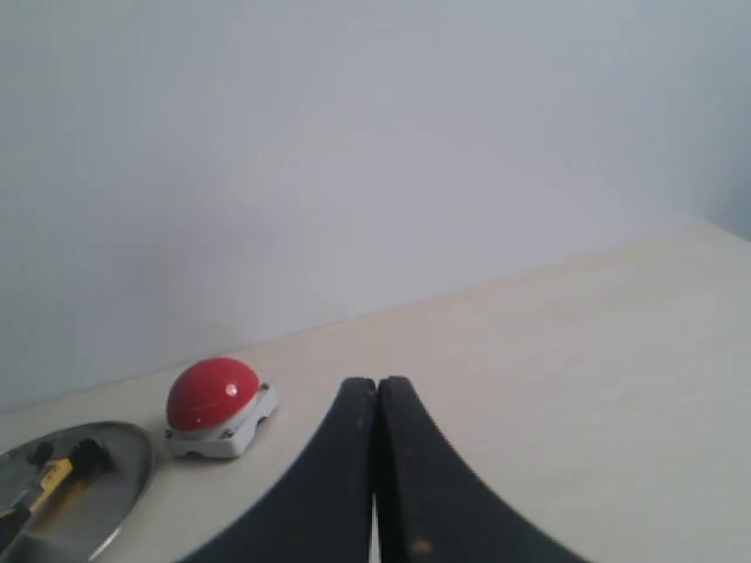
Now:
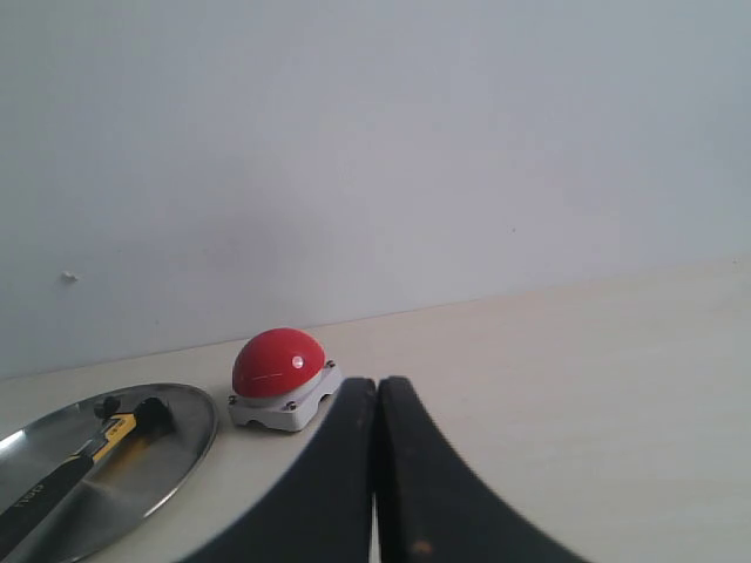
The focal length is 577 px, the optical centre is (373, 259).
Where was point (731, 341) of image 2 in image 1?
[626, 328]
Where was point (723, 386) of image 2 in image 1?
[619, 371]
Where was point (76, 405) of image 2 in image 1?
[6, 455]
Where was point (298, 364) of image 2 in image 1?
[232, 391]
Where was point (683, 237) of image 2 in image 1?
[582, 232]
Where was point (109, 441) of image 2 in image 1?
[45, 489]
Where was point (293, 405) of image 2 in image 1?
[231, 432]
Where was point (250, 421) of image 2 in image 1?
[188, 453]
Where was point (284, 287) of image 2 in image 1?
[213, 312]
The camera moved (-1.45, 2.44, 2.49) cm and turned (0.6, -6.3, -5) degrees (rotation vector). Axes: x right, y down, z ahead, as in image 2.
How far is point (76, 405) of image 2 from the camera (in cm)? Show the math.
Same point in image 1: (6, 455)
Lens distortion: small
Without the rotation = (6, 455) rotated by (-0.6, 6.3, 5) degrees = (74, 421)
Parallax in y = 421 - 405 = 16 px
Pixels from centre = 421 - 259 = 162 px
Depth = (focal length * move down - pixels from centre * move ahead) / parallax = (577 * 2.44 - 162 * 2.49) / 16 = (1407.88 - 403.38) / 16 = 1004.5 / 16 = 62.8 cm
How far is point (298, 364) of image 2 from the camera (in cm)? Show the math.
Same point in image 1: (232, 391)
Lens distortion: small
Without the rotation = (232, 391) rotated by (-0.6, 6.3, 5) degrees = (286, 385)
Parallax in y = 385 - 364 = 21 px
Pixels from centre = 385 - 259 = 126 px
Depth = (focal length * move down - pixels from centre * move ahead) / parallax = (577 * 2.44 - 126 * 2.49) / 21 = (1407.88 - 313.74) / 21 = 1094.14 / 21 = 52.1 cm
